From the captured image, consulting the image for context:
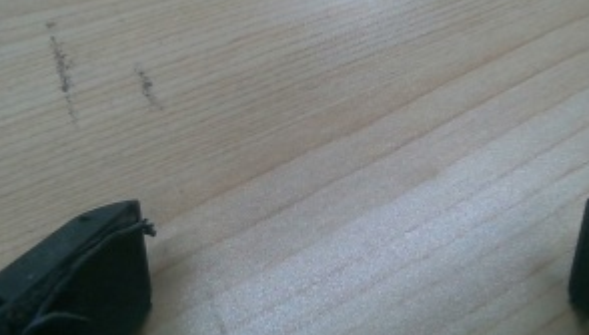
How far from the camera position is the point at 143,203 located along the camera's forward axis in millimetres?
110

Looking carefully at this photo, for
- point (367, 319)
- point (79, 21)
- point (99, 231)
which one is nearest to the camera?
point (99, 231)

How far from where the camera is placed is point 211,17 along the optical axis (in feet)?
0.459

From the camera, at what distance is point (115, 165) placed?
116mm

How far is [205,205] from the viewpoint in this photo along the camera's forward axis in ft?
0.358

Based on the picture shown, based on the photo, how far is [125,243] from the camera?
7.7cm

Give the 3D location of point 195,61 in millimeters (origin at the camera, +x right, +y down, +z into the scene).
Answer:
(-29, -31, 132)

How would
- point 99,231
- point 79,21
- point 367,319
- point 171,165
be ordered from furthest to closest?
point 79,21 → point 171,165 → point 367,319 → point 99,231

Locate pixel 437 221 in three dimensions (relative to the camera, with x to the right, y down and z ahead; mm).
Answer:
(35, 13, 104)

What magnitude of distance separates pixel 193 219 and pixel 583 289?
0.292 feet

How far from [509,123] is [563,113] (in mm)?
16

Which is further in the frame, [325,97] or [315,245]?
[325,97]

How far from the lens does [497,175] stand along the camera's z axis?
110 mm

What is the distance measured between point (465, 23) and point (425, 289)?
8.5 centimetres

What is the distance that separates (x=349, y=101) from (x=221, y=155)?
1.51 inches

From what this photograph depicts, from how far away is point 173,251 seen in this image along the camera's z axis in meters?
0.104

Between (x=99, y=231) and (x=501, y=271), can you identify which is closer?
(x=99, y=231)

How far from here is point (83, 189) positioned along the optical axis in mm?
112

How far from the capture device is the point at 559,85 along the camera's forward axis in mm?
123

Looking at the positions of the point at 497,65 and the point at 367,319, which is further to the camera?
the point at 497,65

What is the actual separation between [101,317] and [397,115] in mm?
87

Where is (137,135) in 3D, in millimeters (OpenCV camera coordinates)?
(-42, -8, 120)

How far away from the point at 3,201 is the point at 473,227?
11.8cm
